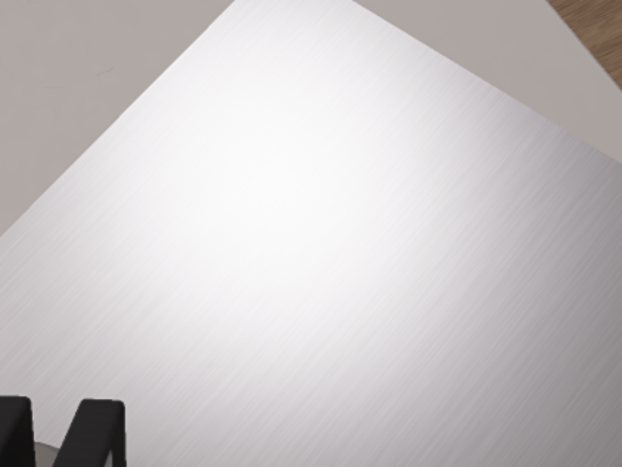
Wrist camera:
Camera-wise, the point at column 31, row 81 or the point at column 252, row 296, which is closer?

Looks like the point at column 252, row 296.

Estimate depth: the point at column 260, row 249. Answer in mm.

Depth: 362 mm.

How far from the point at column 31, row 81 is the point at column 329, row 87? Answer in mm.

Best guess: 156 mm.

So how far is the point at column 260, row 249 from the point at column 252, row 296? Answer in mm.

About 23 mm apart.

Check: the point at column 329, row 87 nearer than 200 mm to camera? True or false?

false

Let me know the depth of the point at column 585, row 151. Answer in mm.

Maybe 365 mm.

Say whether the point at column 8, row 176 is located less than 180 mm from the camera that shot this. True or false?

false

Judge whether the point at column 145, row 382 lies more than 700 mm away from the camera. True or false?

false

